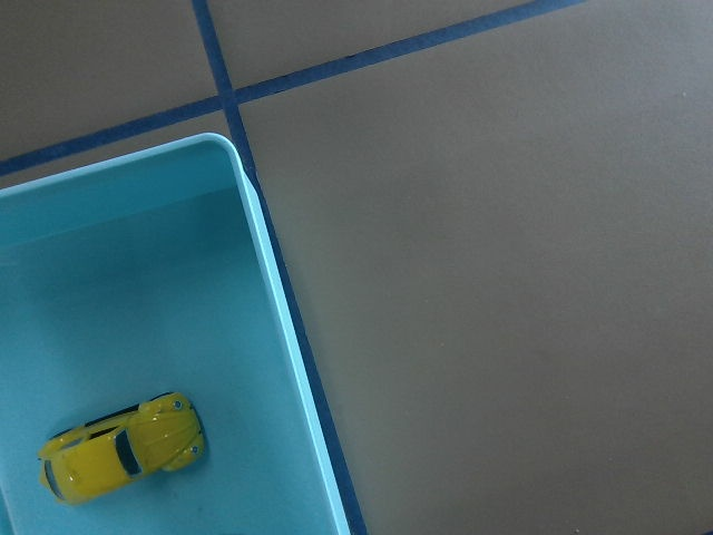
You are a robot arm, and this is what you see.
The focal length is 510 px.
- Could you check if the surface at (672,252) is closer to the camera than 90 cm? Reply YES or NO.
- YES
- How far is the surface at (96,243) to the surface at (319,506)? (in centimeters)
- 24.0 cm
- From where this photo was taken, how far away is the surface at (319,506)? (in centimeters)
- 36.3 cm
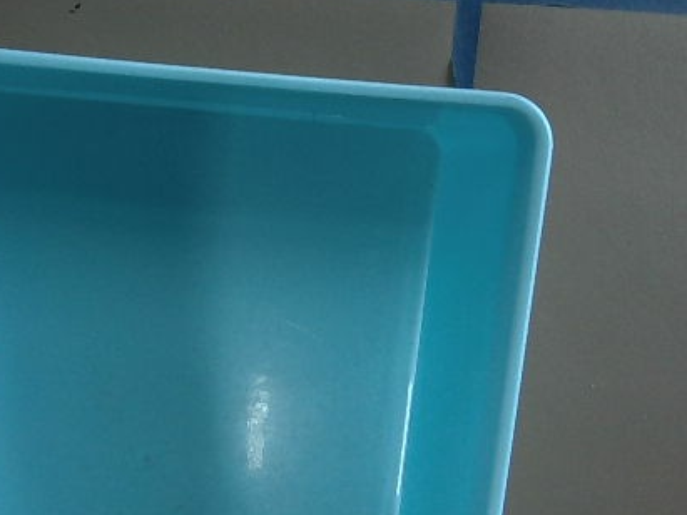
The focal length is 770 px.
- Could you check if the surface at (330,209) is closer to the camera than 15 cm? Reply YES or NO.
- NO
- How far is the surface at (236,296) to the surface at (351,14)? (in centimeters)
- 12.7 cm
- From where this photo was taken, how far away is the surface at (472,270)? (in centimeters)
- 29.0 cm
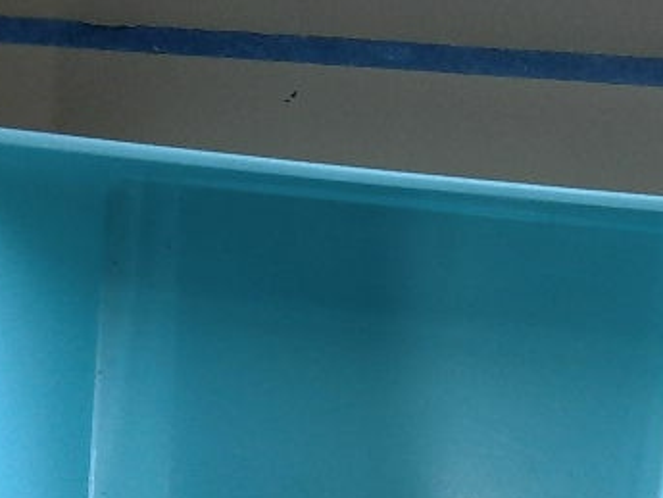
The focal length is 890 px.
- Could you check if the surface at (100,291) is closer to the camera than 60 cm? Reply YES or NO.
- YES
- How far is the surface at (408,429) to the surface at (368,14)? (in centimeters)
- 15.8 cm
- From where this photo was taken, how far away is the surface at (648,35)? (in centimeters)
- 31.9 cm
